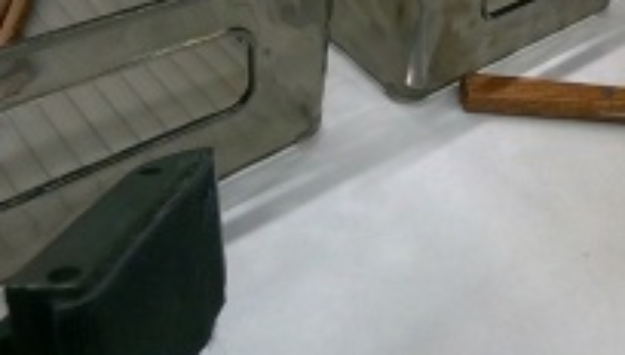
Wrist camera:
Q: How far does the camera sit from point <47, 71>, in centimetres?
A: Depth: 16.4 cm.
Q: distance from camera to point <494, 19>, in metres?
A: Around 0.259 m.
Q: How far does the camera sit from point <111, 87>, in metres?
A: Its depth is about 0.260 m.
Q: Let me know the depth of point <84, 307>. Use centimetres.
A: Roughly 6.7 cm from the viewpoint.
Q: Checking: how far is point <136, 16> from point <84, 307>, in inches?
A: My estimate is 4.6 in.
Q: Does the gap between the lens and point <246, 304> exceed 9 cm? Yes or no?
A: yes
